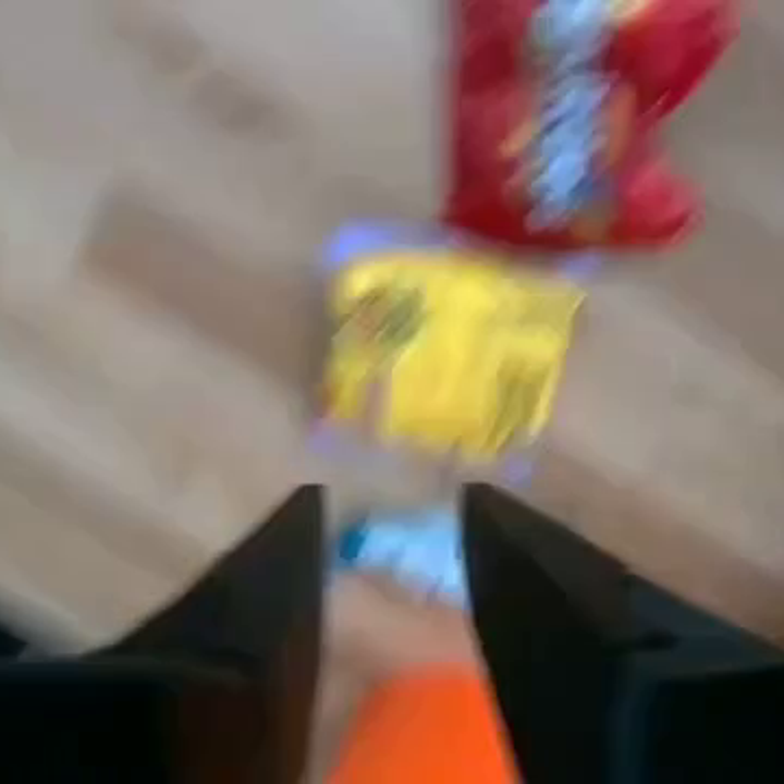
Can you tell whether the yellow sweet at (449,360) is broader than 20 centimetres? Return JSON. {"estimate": false}
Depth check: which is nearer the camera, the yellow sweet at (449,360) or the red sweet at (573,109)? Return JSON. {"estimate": "red sweet"}
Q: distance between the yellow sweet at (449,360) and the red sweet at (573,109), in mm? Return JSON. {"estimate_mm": 82}
